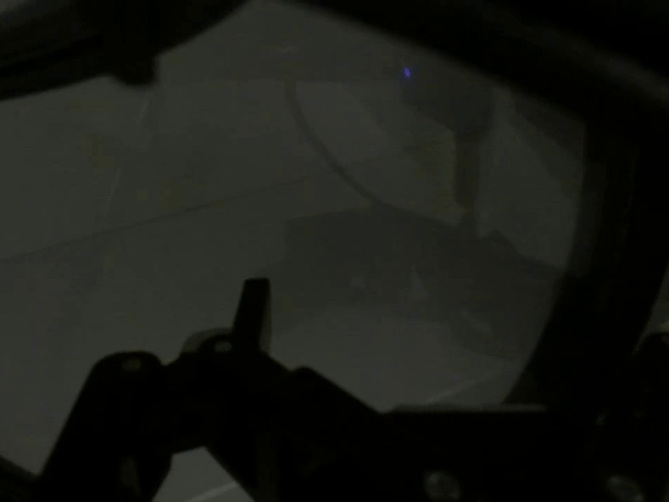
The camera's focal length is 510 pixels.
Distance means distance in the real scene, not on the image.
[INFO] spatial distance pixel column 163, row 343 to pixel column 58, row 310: 3.2 inches.
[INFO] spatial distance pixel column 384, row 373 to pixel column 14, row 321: 10.5 inches.
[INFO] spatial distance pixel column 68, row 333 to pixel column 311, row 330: 6.8 inches.
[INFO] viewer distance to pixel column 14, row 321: 14.1 inches.
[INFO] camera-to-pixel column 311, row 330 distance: 14.8 inches.
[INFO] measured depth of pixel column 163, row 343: 14.2 inches.
